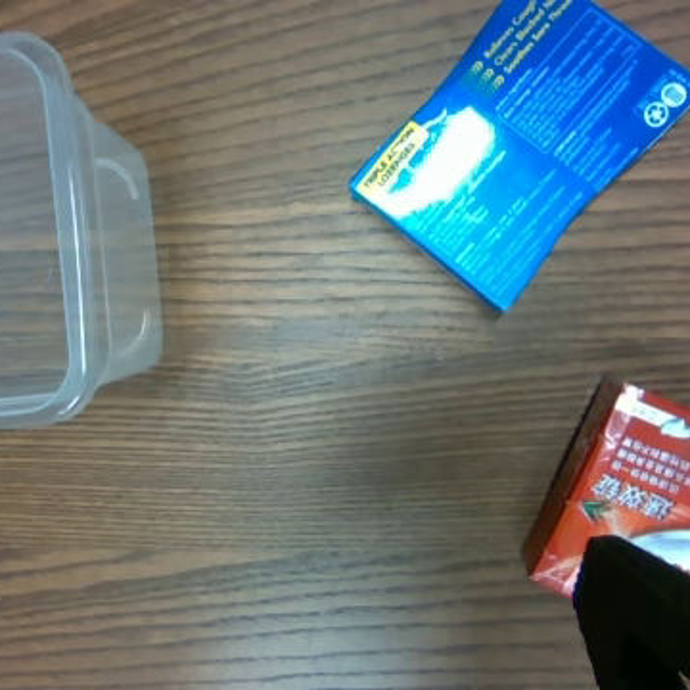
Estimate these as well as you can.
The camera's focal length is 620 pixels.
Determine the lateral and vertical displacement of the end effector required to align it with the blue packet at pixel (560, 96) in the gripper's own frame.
109 millimeters to the right and 59 millimeters up
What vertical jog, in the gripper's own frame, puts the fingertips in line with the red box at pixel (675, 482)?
71 millimeters down
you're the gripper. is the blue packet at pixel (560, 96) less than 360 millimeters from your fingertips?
yes
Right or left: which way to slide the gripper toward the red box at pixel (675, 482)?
right
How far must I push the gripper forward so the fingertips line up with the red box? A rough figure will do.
~116 millimeters
